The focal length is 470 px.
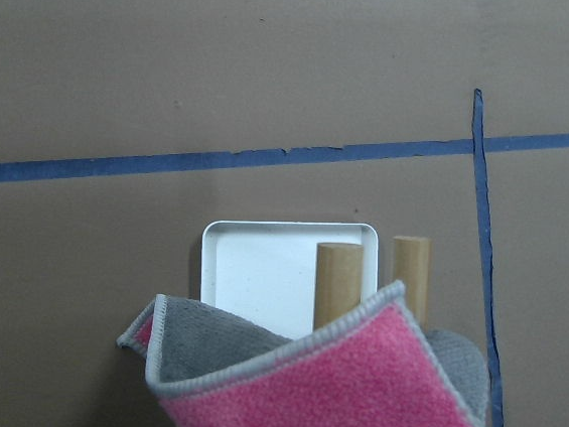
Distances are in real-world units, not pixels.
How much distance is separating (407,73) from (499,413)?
0.241 meters

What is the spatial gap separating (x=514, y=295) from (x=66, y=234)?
11.37 inches

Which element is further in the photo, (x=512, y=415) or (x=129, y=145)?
(x=512, y=415)

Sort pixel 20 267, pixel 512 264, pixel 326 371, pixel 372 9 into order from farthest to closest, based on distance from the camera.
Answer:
pixel 512 264, pixel 372 9, pixel 20 267, pixel 326 371

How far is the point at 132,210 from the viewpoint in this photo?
26.4 cm

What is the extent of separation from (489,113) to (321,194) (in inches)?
5.25

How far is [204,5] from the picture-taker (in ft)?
0.893

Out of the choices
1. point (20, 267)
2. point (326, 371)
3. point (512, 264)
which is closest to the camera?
point (326, 371)

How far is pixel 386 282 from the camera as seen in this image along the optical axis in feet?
0.980

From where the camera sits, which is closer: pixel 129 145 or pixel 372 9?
pixel 129 145

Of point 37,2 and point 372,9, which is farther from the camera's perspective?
point 372,9

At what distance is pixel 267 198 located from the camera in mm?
282

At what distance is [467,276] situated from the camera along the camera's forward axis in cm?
31.3

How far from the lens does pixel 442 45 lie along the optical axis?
12.10 inches

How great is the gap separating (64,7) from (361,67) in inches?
6.77

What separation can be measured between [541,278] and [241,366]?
26.9cm

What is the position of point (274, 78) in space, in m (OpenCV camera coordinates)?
(-0.006, -0.081, 0.282)

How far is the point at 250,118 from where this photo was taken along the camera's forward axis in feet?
0.914

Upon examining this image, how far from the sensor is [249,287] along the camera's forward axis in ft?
0.913

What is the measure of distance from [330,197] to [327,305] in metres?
0.150

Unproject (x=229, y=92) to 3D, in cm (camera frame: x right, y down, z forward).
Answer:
(-3.2, -7.1, 27.6)

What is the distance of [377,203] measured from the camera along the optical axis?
0.298m

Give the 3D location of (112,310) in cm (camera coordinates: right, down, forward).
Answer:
(-9.5, 5.4, 26.2)
